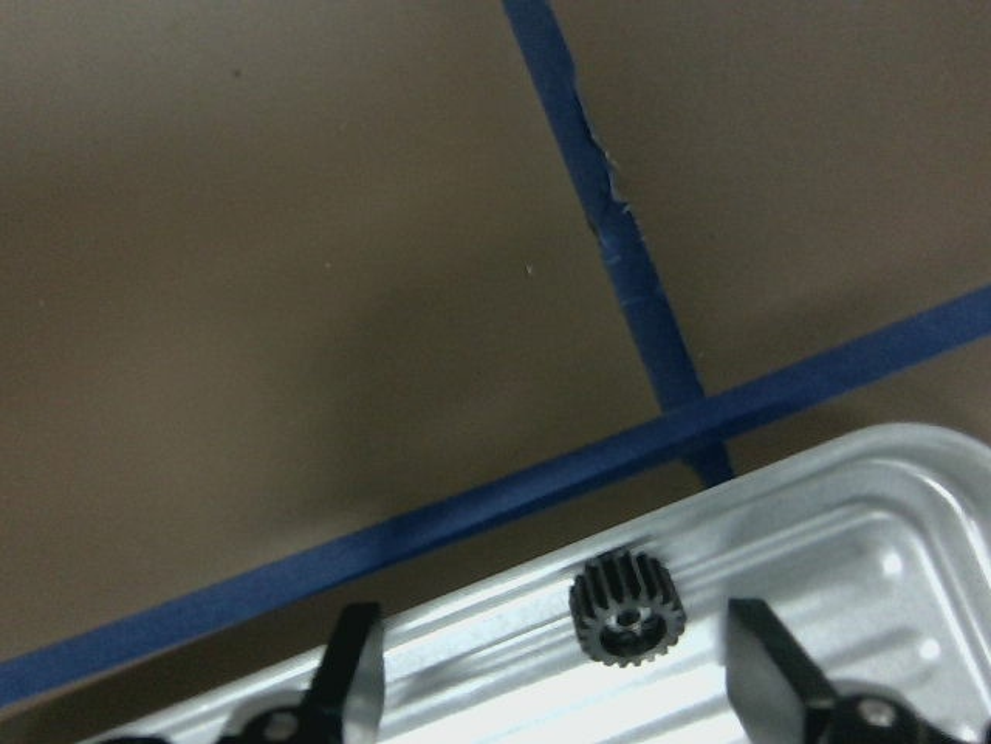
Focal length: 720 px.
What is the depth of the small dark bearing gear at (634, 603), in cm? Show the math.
Physical span ≈ 2.2 cm
Edge pixels: (575, 627), (674, 588)
Apparent span = sqrt((674 - 575)^2 + (627 - 588)^2) = 106 px
Depth = focal length * physical span / apparent span = 720 * 2.2 / 106 = 14.9 cm
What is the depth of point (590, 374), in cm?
16.3
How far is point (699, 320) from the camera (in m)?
0.16
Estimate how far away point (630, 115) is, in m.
0.16
